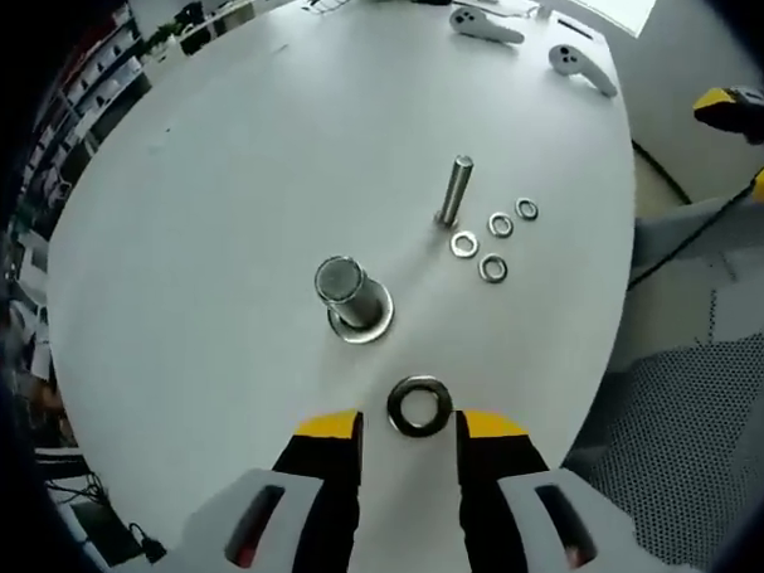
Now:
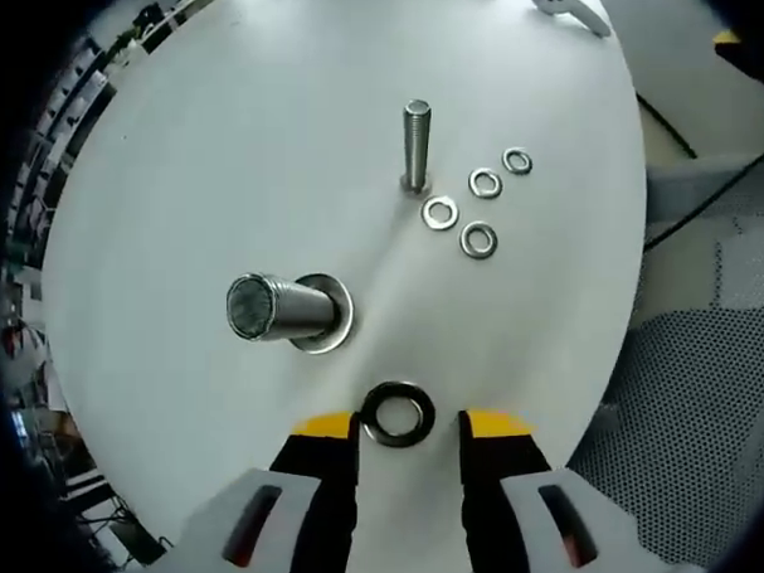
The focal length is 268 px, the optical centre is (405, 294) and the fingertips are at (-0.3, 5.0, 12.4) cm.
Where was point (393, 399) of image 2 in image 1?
[417, 391]
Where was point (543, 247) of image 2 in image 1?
[543, 279]
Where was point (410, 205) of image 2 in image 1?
[441, 236]
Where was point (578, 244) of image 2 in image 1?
[572, 279]
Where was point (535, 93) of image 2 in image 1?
[545, 151]
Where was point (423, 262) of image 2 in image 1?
[449, 282]
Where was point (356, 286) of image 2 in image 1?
[393, 294]
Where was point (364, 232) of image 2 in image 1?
[402, 252]
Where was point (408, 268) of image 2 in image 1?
[436, 285]
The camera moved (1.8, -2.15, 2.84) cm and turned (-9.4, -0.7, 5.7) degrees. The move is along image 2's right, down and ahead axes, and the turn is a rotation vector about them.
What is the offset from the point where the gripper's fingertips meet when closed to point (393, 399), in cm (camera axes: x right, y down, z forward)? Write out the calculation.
Match in image 1: (417, 391)
Lens distortion: small
With the camera's turn undone = (417, 391) rotated by (9.4, 0.7, -5.7) degrees = (427, 342)
Shift in y = 342 - 399 = -57 px
Pixels from centre = 342 - 294 = 48 px
Depth = (focal length * move down - pixels from centre * move ahead) / shift = (268 * (-2.15) - 48 * 2.84) / (-57) = (-576.2 - 136.32) / (-57) = -712.52 / (-57) = 12.5 cm
Right of the camera: about -0.6 cm
Down from the camera: about 5.1 cm
Offset = (right, down, depth) - fingertips = (-0.6, 5.1, 12.5) - (-0.3, 5.0, 12.4) = (-0.3, 0.1, 0.1) cm
Between the fingers? yes
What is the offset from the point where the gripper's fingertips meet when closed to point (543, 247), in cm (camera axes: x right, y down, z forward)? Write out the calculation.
Match in image 1: (543, 279)
Lens distortion: large, but it mostly cancels out here
With the camera's turn undone = (543, 279) rotated by (9.4, 0.7, -5.7) degrees = (547, 219)
Shift in y = 219 - 247 = -28 px
Pixels from centre = 219 - 294 = -75 px
Depth = (focal length * move down - pixels from centre * move ahead) / shift = (268 * (-2.15) - (-75) * 2.84) / (-28) = (-576.2 - (-213)) / (-28) = -363.2 / (-28) = 13.0 cm
Right of the camera: about 7.5 cm
Down from the camera: about -2.6 cm
Offset = (right, down, depth) - fingertips = (7.5, -2.6, 13.0) - (-0.3, 5.0, 12.4) = (7.8, -7.6, 0.6) cm
Between the fingers? no
